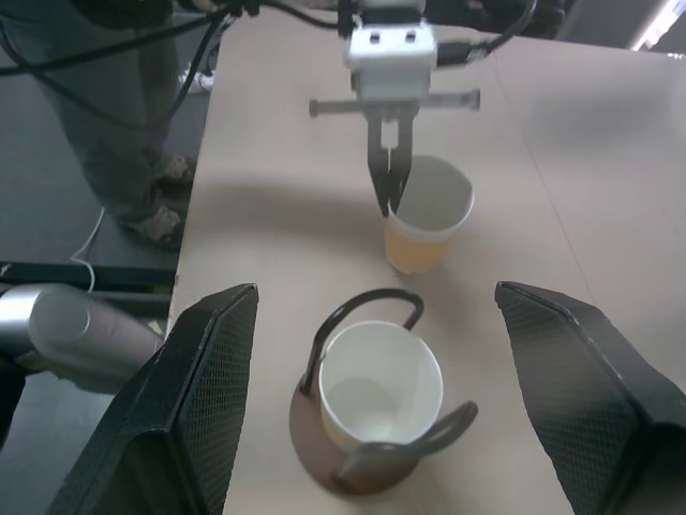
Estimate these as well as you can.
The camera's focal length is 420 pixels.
Q1. Quick one: how much further out is the point at x=118, y=318 than the point at x=306, y=383?
A1. 111 mm.

Q2. What depth would a depth sensor at the camera report for the point at x=592, y=271?
A2. 433 mm.

Q3. Estimate how far from the lens the point at x=101, y=373 is.
A3. 408 mm.

Q4. Could you tell me how far apart the point at x=118, y=318 and the point at x=318, y=203 really are?
A4. 233 mm.

Q5. Which is the more distant of the point at x=318, y=203 and the point at x=131, y=385?
A5. The point at x=318, y=203.

Q6. depth of the point at x=257, y=236
A6. 395 mm.

